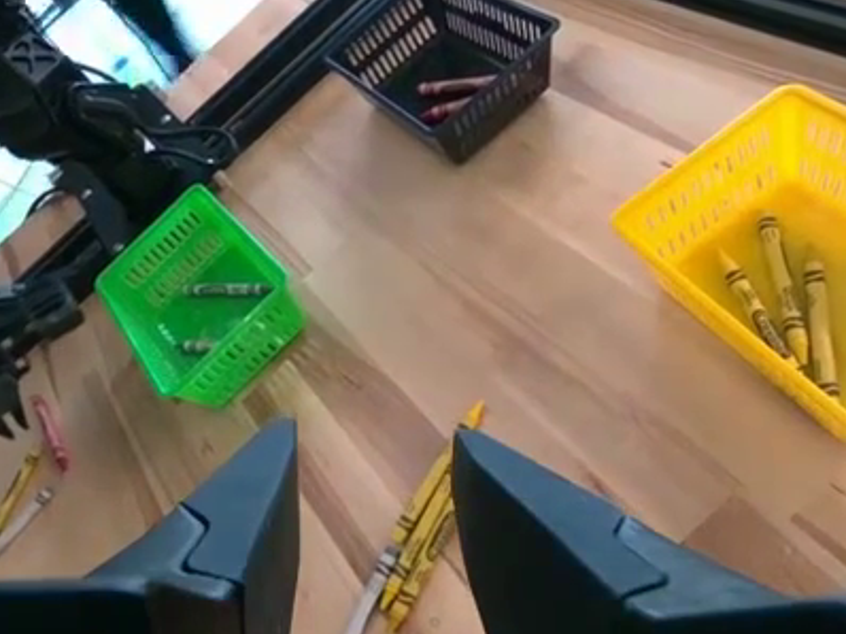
Operator: Which direction, right or left, would a camera pan that heads away from the yellow crayon near 770,232?
Robot: Left
Operator: For the quickest grab of the yellow-gold crayon near 813,273, should the gripper parked at the left or right edge of the picture be used?
Robot: Right
Operator: Which edge of the yellow crayon near 770,232, left or right as the camera sees it, should a person grab to hold it at the end nearest the gripper?
Robot: Left
